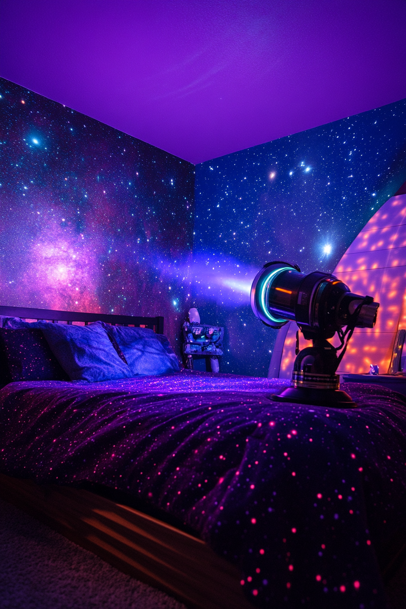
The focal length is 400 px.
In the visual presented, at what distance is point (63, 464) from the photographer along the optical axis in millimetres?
1301

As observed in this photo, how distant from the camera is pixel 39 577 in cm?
117

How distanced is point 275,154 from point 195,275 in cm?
134

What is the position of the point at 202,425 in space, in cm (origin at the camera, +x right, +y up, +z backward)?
(0, -33, -108)

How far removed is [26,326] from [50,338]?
206mm

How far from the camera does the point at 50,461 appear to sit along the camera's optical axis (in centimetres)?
137

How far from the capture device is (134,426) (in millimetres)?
1222

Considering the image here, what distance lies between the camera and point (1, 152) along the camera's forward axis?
259 centimetres

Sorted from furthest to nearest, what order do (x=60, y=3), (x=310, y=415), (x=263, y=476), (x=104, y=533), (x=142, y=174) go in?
(x=142, y=174) > (x=60, y=3) > (x=104, y=533) > (x=310, y=415) > (x=263, y=476)

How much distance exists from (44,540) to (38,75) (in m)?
2.68

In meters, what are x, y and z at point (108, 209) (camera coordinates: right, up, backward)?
(-0.75, 0.76, -3.23)

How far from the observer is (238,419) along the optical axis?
1.06 meters

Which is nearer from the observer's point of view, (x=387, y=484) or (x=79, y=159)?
(x=387, y=484)

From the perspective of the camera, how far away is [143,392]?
1.53 meters

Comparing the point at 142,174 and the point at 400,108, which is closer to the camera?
the point at 400,108

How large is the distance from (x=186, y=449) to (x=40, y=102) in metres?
2.77

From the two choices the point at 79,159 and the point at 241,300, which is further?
the point at 241,300

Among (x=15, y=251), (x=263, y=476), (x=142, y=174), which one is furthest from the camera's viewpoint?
(x=142, y=174)

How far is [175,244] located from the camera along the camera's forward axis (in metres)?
3.83

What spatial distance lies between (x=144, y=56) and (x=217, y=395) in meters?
2.15

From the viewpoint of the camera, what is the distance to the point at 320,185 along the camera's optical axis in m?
3.26

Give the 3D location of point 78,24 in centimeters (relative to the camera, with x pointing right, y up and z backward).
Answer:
(-69, 154, -223)

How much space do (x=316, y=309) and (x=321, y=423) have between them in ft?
1.18
